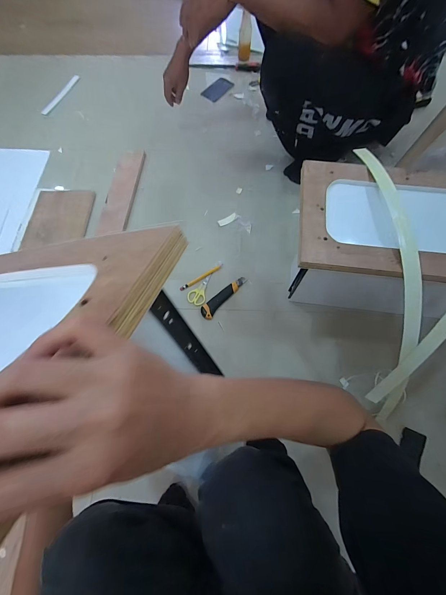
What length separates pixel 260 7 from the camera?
0.54 meters

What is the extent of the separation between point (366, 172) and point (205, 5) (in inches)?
19.35

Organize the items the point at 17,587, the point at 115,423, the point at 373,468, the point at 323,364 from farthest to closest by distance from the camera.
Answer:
the point at 323,364 → the point at 17,587 → the point at 373,468 → the point at 115,423

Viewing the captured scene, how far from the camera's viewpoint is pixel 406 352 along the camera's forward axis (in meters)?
0.50

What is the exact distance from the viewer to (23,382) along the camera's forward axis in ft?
0.40

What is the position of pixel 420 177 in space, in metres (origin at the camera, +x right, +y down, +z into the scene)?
(0.409, -0.248, 0.547)

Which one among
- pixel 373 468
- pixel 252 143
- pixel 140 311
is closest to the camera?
pixel 140 311

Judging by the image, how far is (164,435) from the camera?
0.15 metres

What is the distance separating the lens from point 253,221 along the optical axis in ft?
2.78

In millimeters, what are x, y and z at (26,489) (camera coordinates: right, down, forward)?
(-75, 74, 101)

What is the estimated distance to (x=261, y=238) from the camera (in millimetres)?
829

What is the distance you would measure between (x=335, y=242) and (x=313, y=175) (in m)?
0.16

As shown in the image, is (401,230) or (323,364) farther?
(323,364)

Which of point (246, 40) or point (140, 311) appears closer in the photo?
point (140, 311)

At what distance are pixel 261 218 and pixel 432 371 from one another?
2.059 ft

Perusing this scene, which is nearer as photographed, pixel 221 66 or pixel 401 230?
pixel 401 230

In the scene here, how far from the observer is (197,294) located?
0.76 m

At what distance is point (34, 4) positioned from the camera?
1240 millimetres

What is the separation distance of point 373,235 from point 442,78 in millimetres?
1126

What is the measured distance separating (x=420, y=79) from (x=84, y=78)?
1176mm

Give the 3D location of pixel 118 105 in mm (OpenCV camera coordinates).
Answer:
(-422, -776, 1068)

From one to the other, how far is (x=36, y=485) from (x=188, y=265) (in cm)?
71.8

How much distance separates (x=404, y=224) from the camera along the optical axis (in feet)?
1.55
